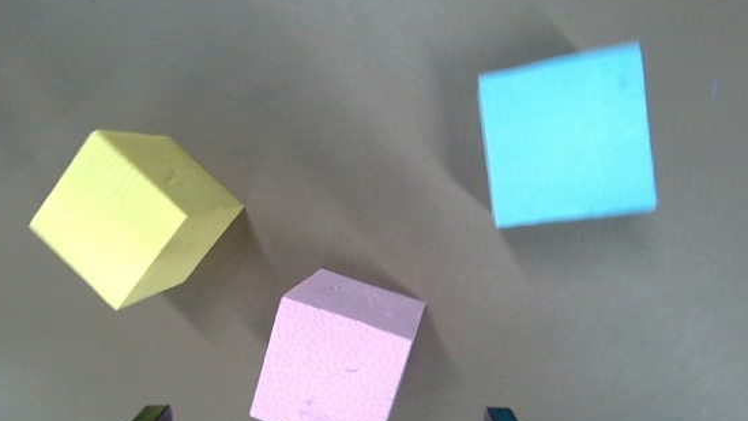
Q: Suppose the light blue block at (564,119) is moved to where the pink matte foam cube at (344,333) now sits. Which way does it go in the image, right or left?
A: Left.
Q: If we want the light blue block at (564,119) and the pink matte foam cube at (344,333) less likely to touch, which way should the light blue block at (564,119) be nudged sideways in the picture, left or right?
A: Right.
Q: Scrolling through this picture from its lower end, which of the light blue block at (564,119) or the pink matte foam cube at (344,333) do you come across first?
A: The pink matte foam cube.
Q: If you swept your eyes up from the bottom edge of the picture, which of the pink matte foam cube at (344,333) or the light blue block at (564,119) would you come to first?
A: The pink matte foam cube.
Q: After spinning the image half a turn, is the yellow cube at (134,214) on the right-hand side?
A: Yes.
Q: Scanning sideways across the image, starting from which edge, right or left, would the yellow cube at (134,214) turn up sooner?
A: Left.
